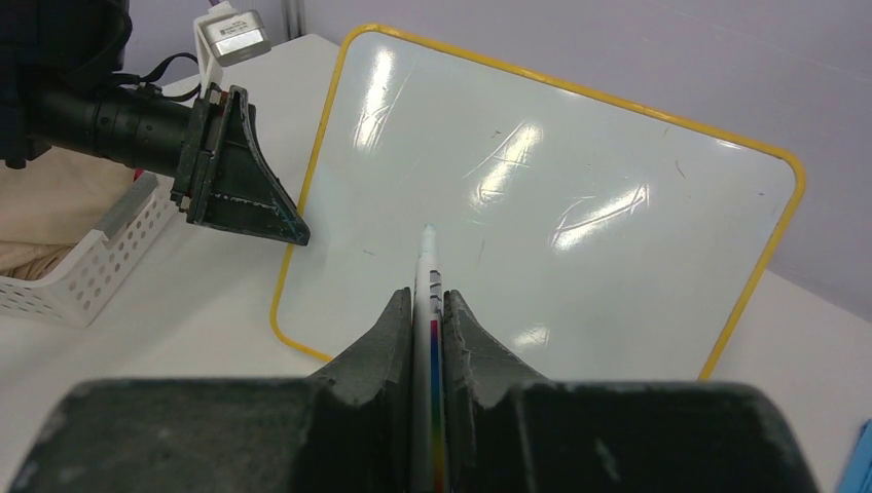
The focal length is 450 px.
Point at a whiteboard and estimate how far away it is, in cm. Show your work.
Position in the image: (610, 210)
Endpoints: (307, 175), (742, 306)
Span in pixels = sqrt((742 - 307)^2 + (306 - 175)^2) = 454 px
Actual span ≈ 34.1 cm
Depth = focal length * actual span / span in pixels = 450 * 34.1 / 454 = 33.8 cm
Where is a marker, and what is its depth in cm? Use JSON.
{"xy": [428, 413], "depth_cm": 10.2}
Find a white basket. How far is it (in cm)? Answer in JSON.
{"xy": [65, 298], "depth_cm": 36.8}
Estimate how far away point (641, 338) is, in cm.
31.2
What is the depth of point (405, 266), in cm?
36.9
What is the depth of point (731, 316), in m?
0.312
